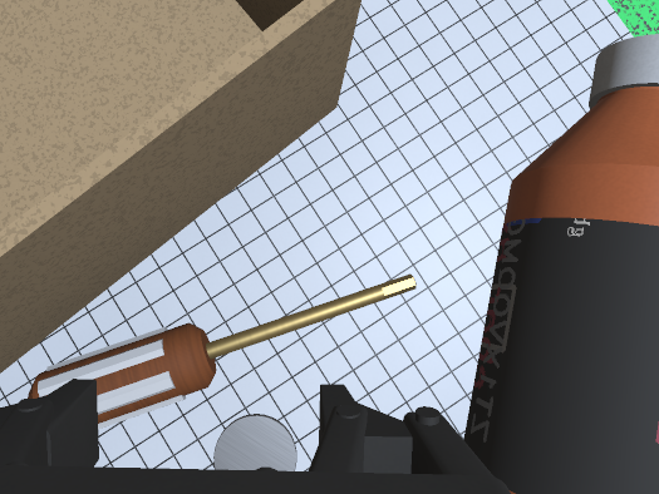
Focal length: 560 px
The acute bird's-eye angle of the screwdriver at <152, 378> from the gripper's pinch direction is 20°.
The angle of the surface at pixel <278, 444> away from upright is 90°.
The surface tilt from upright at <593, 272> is 51°.
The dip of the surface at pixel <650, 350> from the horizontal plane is 17°.
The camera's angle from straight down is 6°.
